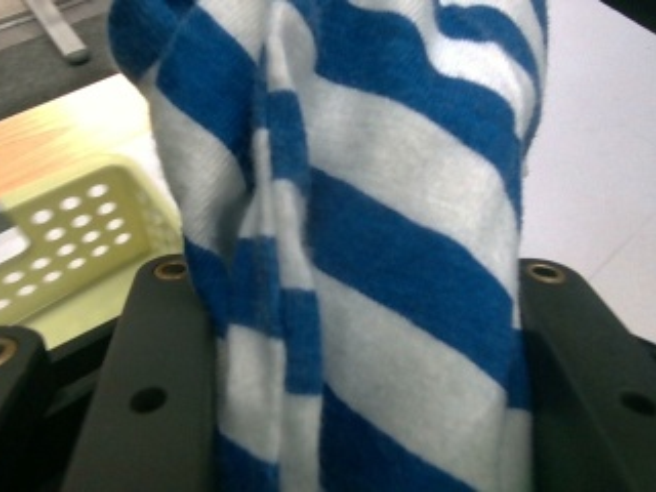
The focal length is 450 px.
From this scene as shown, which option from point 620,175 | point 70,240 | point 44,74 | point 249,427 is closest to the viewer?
point 249,427

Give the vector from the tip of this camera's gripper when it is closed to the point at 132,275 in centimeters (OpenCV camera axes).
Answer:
(-12.7, 2.4, 17.5)

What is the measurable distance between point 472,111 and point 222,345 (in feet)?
0.165

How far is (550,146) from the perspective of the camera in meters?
0.397

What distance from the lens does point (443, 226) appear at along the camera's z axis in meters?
0.061

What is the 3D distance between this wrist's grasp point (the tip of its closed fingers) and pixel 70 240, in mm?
200

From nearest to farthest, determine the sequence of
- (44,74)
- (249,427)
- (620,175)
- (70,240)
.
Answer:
(249,427) < (70,240) < (620,175) < (44,74)

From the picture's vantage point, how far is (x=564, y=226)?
352mm

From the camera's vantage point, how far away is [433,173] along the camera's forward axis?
62 mm

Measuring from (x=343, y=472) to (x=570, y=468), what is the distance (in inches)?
1.18

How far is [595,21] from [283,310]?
604 mm

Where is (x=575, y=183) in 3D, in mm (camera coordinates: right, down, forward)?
(204, -52, 378)

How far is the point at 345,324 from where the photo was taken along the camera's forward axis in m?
0.062

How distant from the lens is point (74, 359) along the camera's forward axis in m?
0.073

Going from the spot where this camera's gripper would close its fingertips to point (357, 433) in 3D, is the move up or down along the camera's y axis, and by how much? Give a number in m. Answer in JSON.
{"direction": "down", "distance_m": 0.030}

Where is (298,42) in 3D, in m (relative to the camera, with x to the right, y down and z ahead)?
(-0.005, -0.031, 0.066)

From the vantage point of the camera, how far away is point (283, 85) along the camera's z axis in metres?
0.064

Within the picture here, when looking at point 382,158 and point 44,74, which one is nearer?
point 382,158

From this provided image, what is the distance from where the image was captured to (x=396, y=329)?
6.1cm

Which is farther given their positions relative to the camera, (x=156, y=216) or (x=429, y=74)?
(x=156, y=216)

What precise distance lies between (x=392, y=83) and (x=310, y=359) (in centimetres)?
4.0

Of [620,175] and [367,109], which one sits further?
[620,175]

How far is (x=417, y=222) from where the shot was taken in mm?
61

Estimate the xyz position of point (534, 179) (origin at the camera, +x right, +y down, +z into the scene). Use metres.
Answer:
(0.169, -0.055, 0.374)

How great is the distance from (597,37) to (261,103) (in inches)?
22.21

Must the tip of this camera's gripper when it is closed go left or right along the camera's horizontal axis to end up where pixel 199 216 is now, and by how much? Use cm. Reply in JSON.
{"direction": "left", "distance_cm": 1.9}

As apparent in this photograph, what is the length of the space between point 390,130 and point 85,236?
0.240 meters
